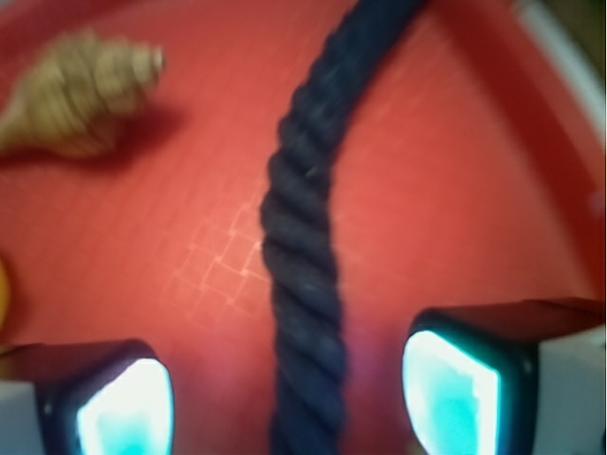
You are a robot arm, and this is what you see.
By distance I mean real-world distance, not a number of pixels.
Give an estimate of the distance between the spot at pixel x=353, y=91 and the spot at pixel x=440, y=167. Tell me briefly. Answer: My estimate is 3.3 centimeters.
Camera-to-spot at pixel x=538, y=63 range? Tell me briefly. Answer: About 8.0 centimeters from the camera.
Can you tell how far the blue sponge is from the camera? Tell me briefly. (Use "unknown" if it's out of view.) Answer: unknown
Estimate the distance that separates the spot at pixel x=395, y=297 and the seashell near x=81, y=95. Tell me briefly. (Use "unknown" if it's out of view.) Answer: About 9.3 centimeters.
